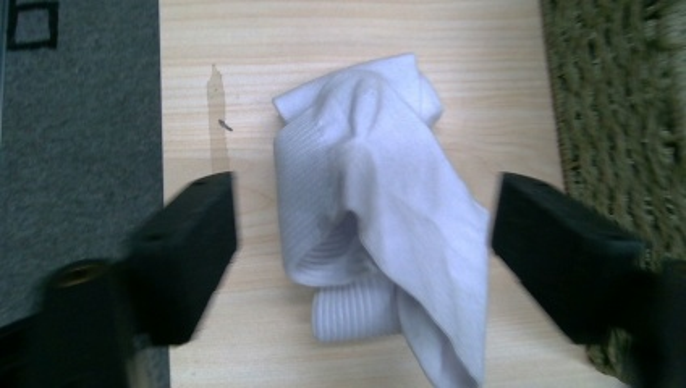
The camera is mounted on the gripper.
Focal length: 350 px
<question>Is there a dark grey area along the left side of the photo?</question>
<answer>Yes, there is.</answer>
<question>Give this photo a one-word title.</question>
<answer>Fabric</answer>
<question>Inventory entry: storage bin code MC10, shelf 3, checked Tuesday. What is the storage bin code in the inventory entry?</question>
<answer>The storage bin code is MC10.</answer>
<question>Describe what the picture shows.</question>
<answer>A crumpled white piece of ribbed fabric, which looks like a sock, lies on a pale wood-grain surface between two blurry black gripper fingers.</answer>
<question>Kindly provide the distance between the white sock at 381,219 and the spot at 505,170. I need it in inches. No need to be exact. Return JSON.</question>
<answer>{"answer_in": 5}</answer>
